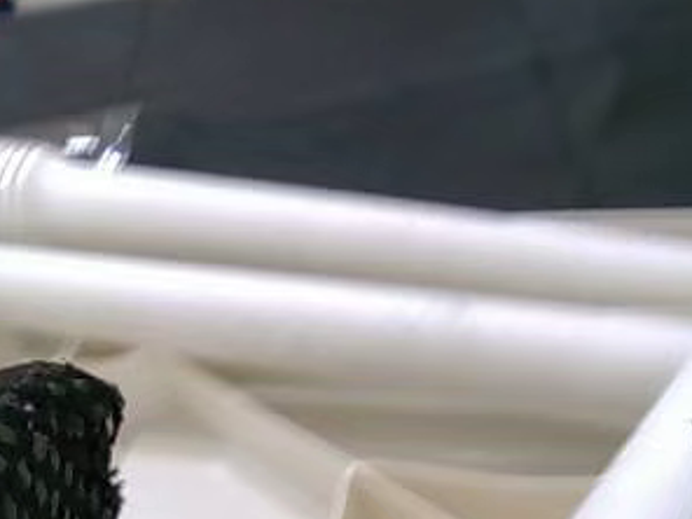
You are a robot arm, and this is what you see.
1. quick q: the spot at x=653, y=108 under 7 inches from the cam? Answer yes or no.
No.
2. How far is the spot at x=552, y=358 from me, looking through this camera (inches)?
10.2 inches.
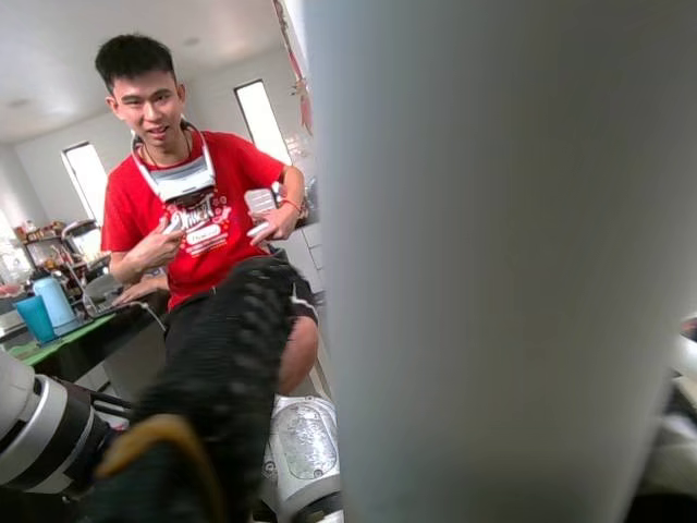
3. quick q: the red shirt at x=202, y=219 under 100 inches from the cam? Answer yes or no.
Yes.
4. How far is the spot at x=523, y=347 from me, looking through this camera (inches)?
2.4 inches.
